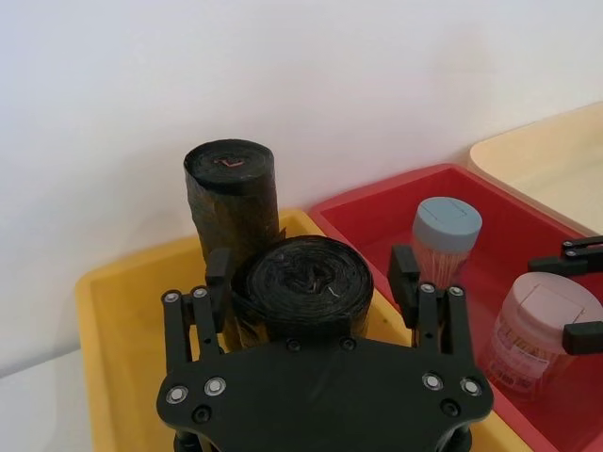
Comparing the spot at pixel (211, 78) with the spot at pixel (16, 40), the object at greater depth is the spot at pixel (211, 78).
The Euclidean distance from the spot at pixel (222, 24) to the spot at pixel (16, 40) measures 10.9 centimeters.
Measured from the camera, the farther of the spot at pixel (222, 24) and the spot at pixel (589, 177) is the spot at pixel (589, 177).
